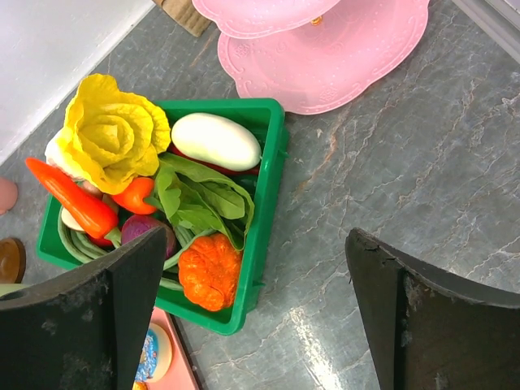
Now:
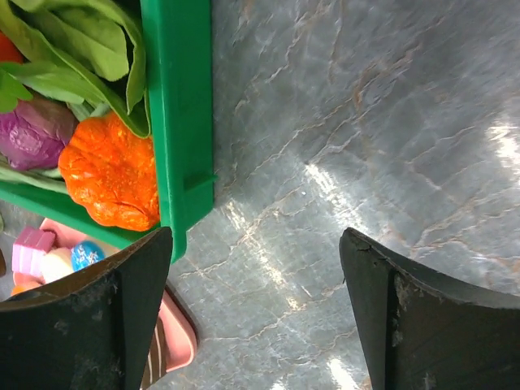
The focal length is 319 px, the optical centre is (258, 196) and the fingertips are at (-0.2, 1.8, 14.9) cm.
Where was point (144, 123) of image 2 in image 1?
[240, 242]
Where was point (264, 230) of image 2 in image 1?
[289, 327]
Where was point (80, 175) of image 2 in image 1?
[196, 265]
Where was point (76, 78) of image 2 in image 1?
[206, 214]
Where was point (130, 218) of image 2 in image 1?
[214, 298]
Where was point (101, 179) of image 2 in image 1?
[205, 270]
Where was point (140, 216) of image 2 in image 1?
[220, 298]
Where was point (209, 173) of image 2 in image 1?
[259, 282]
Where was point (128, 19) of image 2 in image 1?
[248, 194]
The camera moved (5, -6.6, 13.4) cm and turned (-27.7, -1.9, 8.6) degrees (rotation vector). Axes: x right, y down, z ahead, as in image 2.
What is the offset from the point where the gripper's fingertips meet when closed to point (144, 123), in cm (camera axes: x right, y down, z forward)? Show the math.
Same point in image 1: (240, 242)
Lens distortion: small
Without the rotation = (240, 242) rotated by (27.7, 1.9, -8.6) degrees = (245, 85)
Parallax in x = 245 - 144 = 101 px
Pixels from centre = 245 - 258 = -13 px
Depth = (focal length × move right - pixels from centre × move ahead) / parallax = (319 × 5 - (-13) × 13.4) / 101 = (1595 - (-174.2)) / 101 = 1769.2 / 101 = 17.5 cm
Right of the camera = (x - centre x) × depth / focal length = (144 - 258) × 17.5 / 319 = -6.3 cm
Down from the camera = (y - centre y) × depth / focal length = (123 - 196) × 17.5 / 319 = -4.0 cm
Offset = (right, down, depth) - fingertips = (-6.3, -4.0, 17.5) - (-0.2, 1.8, 14.9) = (-6.1, -5.8, 2.6) cm
Would closing now pinch that exact spot? no
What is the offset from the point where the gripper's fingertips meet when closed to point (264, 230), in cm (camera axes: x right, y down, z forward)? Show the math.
Same point in image 1: (289, 327)
Lens distortion: small
Without the rotation = (289, 327) rotated by (27.7, 1.9, -8.6) degrees = (304, 160)
Parallax in y = 160 - 230 = -70 px
Pixels from centre = 160 - 196 = -36 px
Depth = (focal length × move down - pixels from centre × move ahead) / parallax = (319 × (-6.6) - (-36) × 13.4) / (-70) = (-2105.4 - (-482.4)) / (-70) = -1623 / (-70) = 23.2 cm
Right of the camera = (x - centre x) × depth / focal length = (264 - 258) × 23.2 / 319 = 0.4 cm
Down from the camera = (y - centre y) × depth / focal length = (230 - 196) × 23.2 / 319 = 2.5 cm
Offset = (right, down, depth) - fingertips = (0.4, 2.5, 23.2) - (-0.2, 1.8, 14.9) = (0.6, 0.7, 8.3) cm
Would closing now pinch that exact spot? no
